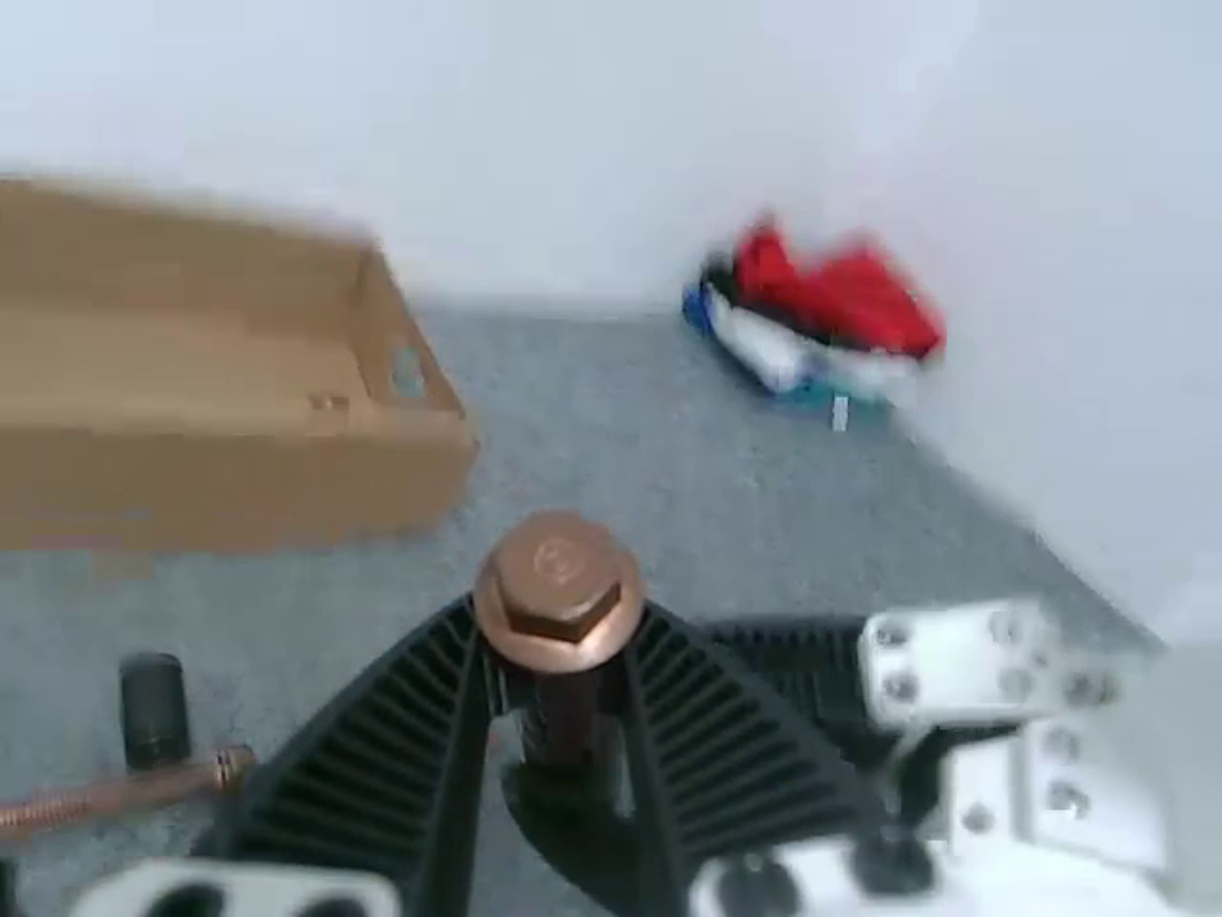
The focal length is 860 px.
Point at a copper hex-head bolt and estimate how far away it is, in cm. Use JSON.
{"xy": [558, 587], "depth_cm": 11.3}
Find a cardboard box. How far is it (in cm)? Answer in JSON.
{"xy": [298, 421], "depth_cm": 31.4}
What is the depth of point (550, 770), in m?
0.140
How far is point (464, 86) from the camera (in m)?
0.542
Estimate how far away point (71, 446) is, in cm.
27.0
